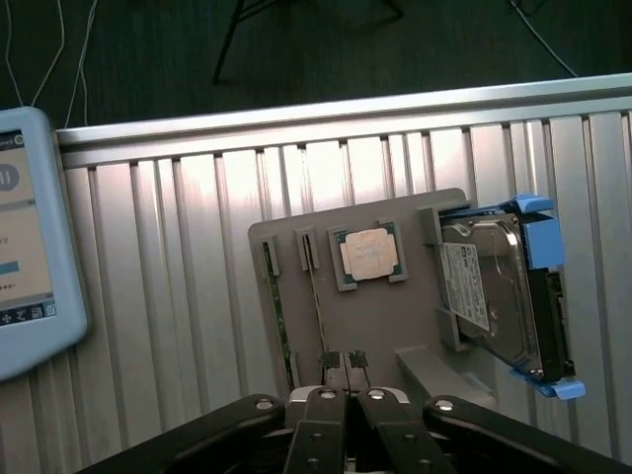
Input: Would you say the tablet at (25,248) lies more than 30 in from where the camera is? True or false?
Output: False.
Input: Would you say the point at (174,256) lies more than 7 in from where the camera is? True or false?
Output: True.
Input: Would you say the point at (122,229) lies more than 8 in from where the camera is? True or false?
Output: True.
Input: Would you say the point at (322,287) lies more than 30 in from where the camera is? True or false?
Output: False.
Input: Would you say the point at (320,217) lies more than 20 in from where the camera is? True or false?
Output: False.
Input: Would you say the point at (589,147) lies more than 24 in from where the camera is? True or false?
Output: False.
